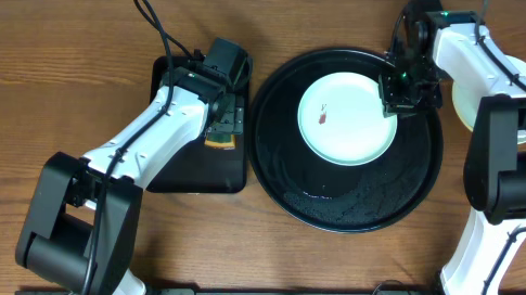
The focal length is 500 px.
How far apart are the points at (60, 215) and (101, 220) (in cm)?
6.8
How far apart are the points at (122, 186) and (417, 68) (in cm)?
50.5
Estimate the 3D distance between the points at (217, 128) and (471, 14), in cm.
41.5
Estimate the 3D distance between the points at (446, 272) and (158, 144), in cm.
44.2
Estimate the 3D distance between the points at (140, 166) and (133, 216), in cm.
5.1
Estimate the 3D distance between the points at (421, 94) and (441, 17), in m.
0.161
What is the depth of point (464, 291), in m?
0.644
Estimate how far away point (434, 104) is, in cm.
83.4
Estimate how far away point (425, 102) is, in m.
0.835
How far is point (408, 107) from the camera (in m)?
0.836
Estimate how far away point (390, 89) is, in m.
0.840
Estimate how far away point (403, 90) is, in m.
0.819
